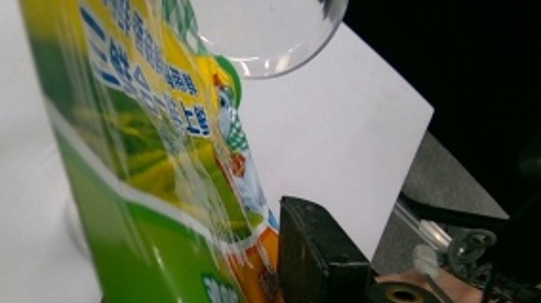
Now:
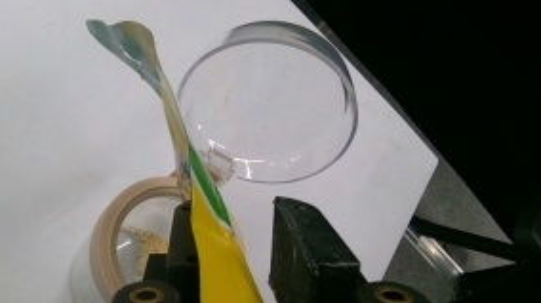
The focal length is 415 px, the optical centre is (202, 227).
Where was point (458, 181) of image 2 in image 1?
[455, 165]
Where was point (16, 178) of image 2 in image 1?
[5, 116]
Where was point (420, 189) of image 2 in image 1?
[418, 136]
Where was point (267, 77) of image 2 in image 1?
out of view
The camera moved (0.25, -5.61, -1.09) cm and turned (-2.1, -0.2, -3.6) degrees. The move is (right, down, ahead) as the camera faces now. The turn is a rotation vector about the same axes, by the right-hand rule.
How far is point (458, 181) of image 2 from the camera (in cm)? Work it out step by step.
Match in image 1: (455, 165)
Lens distortion: small
Corrected for the turn = (455, 165) rotated by (2.1, 0.2, 3.6) degrees = (462, 165)
Disparity in y = 165 - 181 = -16 px
Pixels from centre = 165 - 227 = -62 px
Depth = (focal length * move down - pixels from centre * move ahead) / disparity = (415 * (-5.61) - (-62) * (-1.09)) / (-16) = (-2328.15 - 67.58) / (-16) = -2395.73 / (-16) = 149.7 cm
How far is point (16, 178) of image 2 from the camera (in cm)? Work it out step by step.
Match in image 1: (5, 116)
Lens distortion: small
Corrected for the turn = (5, 116) rotated by (2.1, 0.2, 3.6) degrees = (12, 87)
Disparity in y = 87 - 178 = -91 px
Pixels from centre = 87 - 227 = -140 px
Depth = (focal length * move down - pixels from centre * move ahead) / disparity = (415 * (-5.61) - (-140) * (-1.09)) / (-91) = (-2328.15 - 152.6) / (-91) = -2480.75 / (-91) = 27.3 cm
